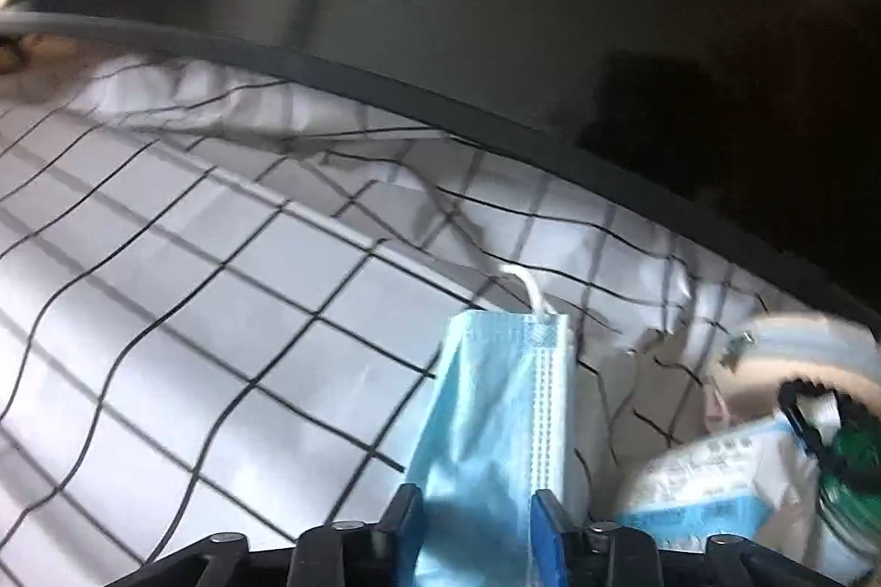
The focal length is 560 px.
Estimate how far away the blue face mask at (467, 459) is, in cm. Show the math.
Real size ≈ 4.2 cm
Opposite edges: (412, 458), (564, 462)
Size in pixels = √((564 - 412)² + (462 - 458)²) = 152 px
Distance from the camera = focal length · real size / size in pixels = 560 · 4.2 / 152 = 15.5 cm
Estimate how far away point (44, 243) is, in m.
0.183
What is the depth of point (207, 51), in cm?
26.0
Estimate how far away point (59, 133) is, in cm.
22.6
